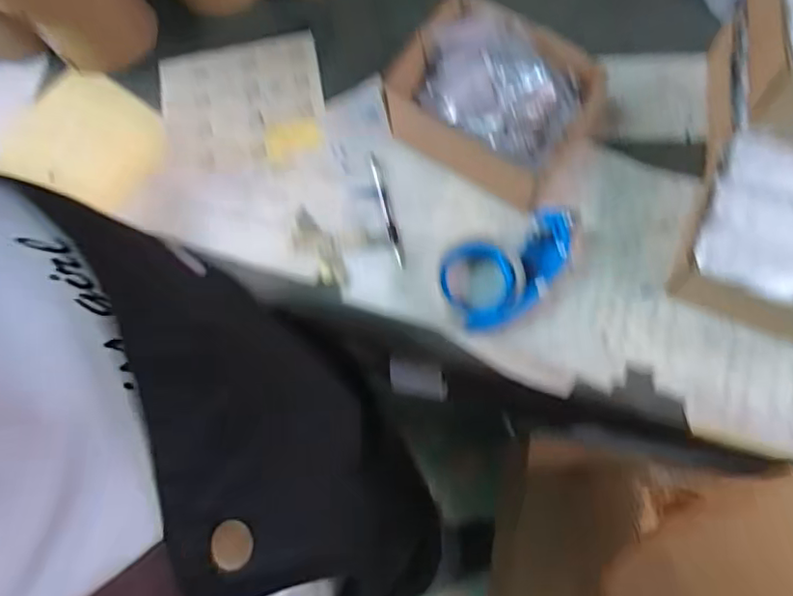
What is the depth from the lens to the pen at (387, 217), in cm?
62.2
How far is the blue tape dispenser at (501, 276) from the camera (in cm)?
55.3
